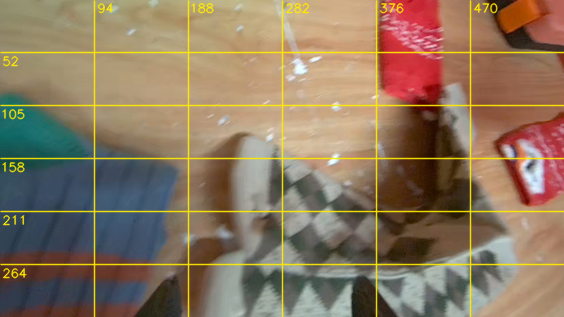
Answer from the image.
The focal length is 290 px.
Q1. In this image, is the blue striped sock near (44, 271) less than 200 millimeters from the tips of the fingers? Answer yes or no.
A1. yes

